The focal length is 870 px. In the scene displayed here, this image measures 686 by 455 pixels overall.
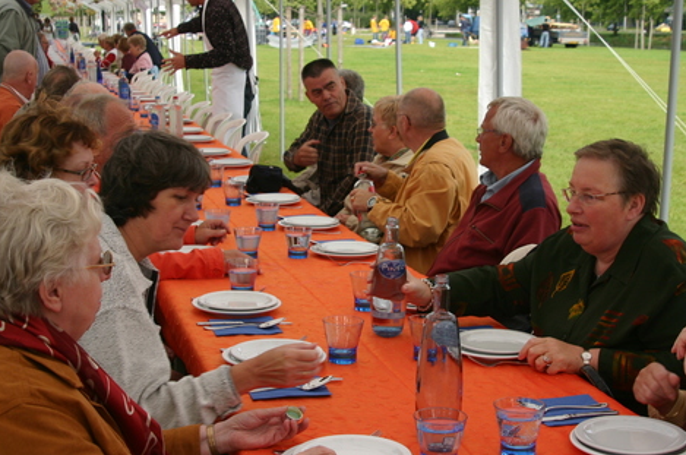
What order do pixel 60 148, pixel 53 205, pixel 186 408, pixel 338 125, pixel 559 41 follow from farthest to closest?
pixel 559 41
pixel 338 125
pixel 60 148
pixel 186 408
pixel 53 205

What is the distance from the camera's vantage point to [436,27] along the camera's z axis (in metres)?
60.8

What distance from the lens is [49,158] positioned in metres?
2.95

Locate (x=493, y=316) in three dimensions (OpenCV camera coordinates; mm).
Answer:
(517, 306, 2956)

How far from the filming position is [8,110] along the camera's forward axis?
582 centimetres

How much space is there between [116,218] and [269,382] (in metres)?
0.69

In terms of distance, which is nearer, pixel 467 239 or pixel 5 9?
pixel 467 239

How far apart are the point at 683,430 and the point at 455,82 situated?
73.1 ft

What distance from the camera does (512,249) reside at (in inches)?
136

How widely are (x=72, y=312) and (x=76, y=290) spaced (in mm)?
42

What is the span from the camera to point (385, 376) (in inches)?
89.2

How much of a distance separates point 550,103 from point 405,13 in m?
40.2

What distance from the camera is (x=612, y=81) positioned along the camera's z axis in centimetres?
2485

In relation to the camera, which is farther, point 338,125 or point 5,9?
point 5,9

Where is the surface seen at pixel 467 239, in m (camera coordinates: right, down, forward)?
(0.52, 0.05, 3.57)

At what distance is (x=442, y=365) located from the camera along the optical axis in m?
1.89

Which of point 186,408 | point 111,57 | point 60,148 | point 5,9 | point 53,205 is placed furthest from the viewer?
point 111,57

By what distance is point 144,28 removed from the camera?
97.2 feet

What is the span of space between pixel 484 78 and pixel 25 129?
3907 mm

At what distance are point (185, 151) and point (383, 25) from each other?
51645 millimetres

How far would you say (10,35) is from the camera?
24.5 ft

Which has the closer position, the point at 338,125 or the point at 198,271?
the point at 198,271

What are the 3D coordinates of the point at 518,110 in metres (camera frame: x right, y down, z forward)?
(0.72, -0.48, 3.54)
